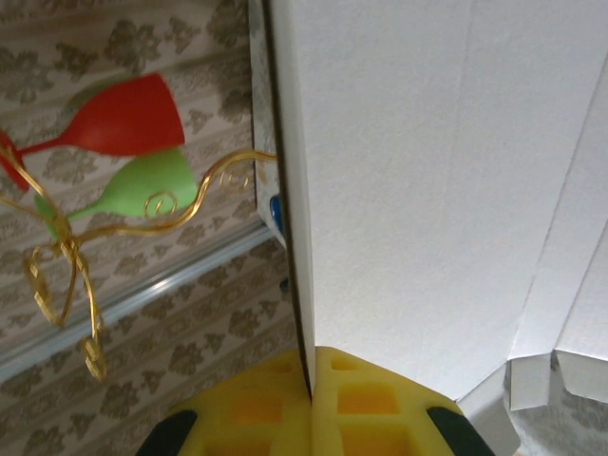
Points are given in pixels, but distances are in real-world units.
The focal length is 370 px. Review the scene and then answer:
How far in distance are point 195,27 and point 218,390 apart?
536 millimetres

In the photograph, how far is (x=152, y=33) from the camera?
18.41 inches

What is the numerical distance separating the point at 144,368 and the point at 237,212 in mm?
373

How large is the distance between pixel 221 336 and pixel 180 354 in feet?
0.287

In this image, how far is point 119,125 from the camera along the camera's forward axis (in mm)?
377

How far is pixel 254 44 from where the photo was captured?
0.531 m

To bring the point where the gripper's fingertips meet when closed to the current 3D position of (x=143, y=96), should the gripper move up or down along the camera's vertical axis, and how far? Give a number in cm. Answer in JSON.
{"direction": "up", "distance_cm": 17.2}

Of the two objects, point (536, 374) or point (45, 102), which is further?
point (45, 102)

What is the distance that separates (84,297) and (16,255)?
18.8 centimetres

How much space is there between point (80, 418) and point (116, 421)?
0.214 feet

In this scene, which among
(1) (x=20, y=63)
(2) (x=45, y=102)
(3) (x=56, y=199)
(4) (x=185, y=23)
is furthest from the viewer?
(3) (x=56, y=199)

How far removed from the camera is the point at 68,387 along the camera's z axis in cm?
70.1

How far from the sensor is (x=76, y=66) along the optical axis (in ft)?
1.447

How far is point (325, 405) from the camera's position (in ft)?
0.214

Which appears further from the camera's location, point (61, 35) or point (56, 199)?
point (56, 199)

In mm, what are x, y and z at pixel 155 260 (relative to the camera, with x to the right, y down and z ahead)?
(-323, 71, 789)

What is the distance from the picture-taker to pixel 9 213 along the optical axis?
20.51 inches

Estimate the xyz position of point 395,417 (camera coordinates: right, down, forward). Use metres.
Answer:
(0.015, 0.032, 0.062)

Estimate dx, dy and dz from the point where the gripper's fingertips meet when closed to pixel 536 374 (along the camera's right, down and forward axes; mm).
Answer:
(120, 42, 101)

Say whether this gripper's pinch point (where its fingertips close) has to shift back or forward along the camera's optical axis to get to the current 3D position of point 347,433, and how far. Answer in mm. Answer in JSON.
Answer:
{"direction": "back", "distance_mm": 35}

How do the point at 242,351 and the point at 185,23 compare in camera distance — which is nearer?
the point at 185,23

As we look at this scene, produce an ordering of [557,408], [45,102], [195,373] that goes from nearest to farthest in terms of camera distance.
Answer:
1. [557,408]
2. [45,102]
3. [195,373]

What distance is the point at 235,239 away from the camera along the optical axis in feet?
2.907

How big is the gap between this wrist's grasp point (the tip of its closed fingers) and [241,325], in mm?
741

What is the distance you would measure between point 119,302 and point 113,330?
57 millimetres

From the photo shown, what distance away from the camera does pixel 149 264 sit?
78.8cm

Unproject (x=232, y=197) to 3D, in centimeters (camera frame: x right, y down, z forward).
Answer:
(-16.0, -6.6, 79.8)
